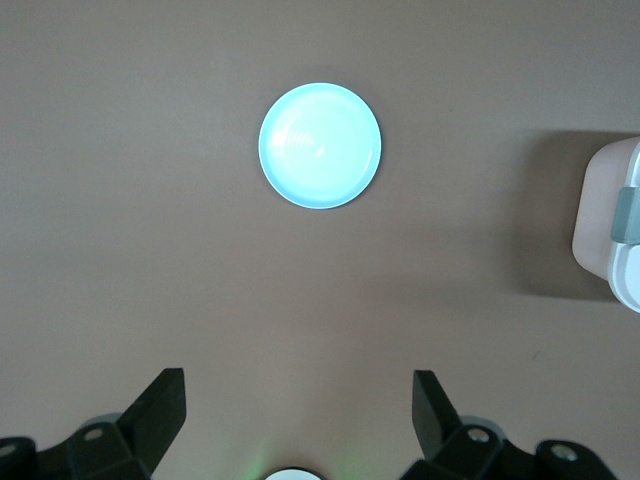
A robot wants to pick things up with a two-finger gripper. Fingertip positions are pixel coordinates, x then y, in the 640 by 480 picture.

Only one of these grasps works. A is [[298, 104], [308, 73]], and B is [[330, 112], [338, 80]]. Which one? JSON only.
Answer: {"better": "B", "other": "finger_hits_object"}

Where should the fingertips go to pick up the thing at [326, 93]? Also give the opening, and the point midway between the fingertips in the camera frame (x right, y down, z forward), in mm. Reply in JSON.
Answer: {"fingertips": [[343, 118], [362, 92]], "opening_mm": 46, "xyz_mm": [45, -209, 584]}

